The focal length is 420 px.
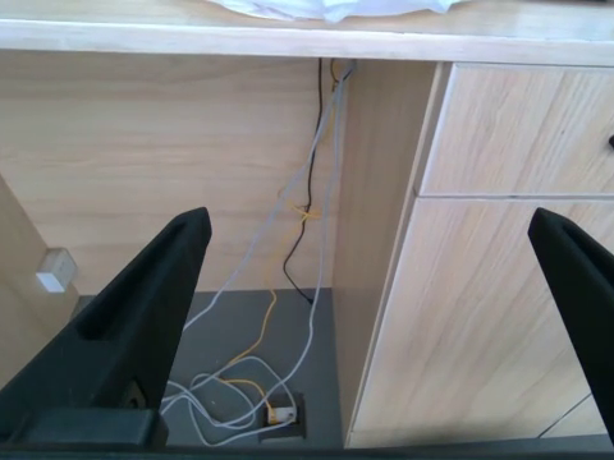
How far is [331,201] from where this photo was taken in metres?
0.98

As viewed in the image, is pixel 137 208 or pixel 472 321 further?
pixel 137 208

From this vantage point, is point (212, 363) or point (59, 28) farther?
point (212, 363)

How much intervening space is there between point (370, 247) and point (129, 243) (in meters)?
0.73

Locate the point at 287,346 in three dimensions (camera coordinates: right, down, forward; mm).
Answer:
(-52, 316, 1113)

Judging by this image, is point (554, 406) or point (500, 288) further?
point (554, 406)

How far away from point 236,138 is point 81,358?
82.2 centimetres

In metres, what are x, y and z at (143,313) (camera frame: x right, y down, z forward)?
(-0.034, 0.018, 0.090)

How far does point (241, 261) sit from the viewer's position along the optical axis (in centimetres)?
115.2

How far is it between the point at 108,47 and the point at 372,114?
1.128ft

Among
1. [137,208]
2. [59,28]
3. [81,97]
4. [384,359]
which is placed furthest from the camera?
[137,208]

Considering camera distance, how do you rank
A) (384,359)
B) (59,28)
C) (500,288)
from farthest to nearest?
(384,359) → (500,288) → (59,28)

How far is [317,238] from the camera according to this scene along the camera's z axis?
42.28 inches

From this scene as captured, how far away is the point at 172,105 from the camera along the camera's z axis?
816 mm

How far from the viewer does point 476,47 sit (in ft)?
0.96

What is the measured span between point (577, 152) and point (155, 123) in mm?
738

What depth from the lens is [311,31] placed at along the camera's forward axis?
291mm

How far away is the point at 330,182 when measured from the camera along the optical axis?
0.94m

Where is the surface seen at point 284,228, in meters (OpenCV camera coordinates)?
(-0.055, -0.001, 1.054)

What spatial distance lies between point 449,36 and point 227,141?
641mm

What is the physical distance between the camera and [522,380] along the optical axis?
0.68 m

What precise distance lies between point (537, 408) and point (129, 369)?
0.89 metres

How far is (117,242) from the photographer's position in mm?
1092
